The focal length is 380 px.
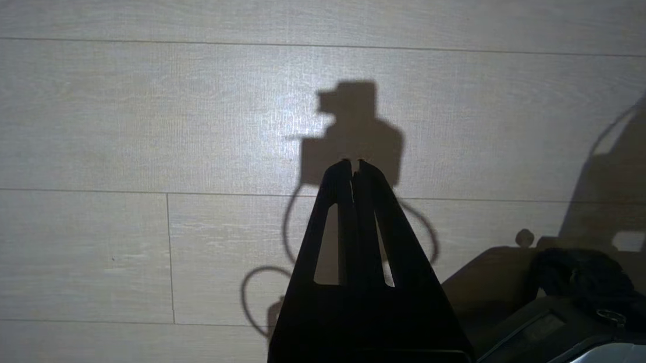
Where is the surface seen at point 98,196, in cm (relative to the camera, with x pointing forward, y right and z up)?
(51.0, -30.8, -2.0)

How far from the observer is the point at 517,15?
1.579 ft

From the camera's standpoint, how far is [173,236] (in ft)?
1.71

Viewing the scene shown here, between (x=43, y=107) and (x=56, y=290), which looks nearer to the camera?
(x=43, y=107)

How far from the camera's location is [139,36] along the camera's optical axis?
477 millimetres

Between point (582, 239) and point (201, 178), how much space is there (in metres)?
0.54

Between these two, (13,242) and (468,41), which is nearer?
(468,41)

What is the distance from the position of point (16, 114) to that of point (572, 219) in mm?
770

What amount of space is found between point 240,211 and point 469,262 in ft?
1.09

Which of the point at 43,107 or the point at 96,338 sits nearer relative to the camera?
the point at 43,107

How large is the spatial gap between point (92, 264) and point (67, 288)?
5.5cm

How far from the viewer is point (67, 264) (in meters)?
0.53

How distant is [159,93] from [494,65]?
1.432 ft

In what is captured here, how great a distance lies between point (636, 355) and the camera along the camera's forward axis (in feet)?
0.96

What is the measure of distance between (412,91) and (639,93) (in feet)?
0.99

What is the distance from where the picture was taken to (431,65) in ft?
1.61

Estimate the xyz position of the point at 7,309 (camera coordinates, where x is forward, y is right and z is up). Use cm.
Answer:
(53.7, -46.2, -18.8)

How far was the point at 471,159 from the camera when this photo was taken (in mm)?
513

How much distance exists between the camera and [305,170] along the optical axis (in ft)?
1.68

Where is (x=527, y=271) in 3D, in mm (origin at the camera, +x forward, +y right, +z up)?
(542, 295, -131)

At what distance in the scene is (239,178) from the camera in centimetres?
51.0
